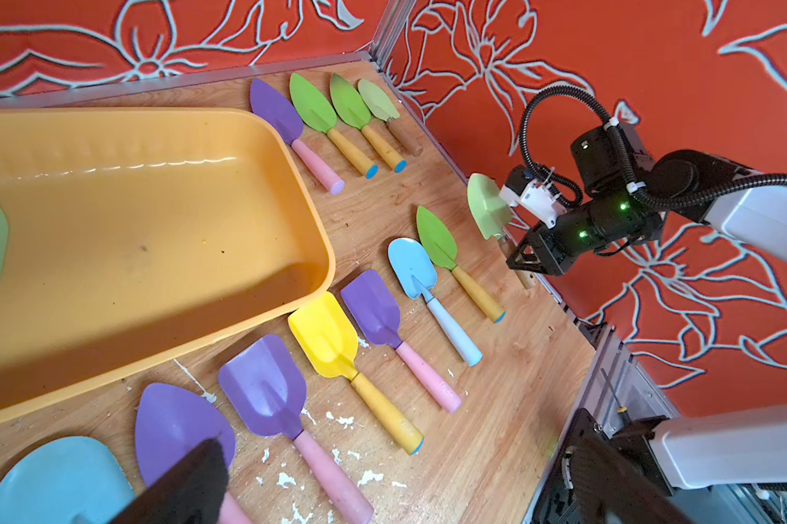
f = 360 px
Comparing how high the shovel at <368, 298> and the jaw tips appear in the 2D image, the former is higher.
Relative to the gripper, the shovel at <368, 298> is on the left.
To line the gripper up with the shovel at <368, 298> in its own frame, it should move 1.5 inches to the left and 7.1 inches down.
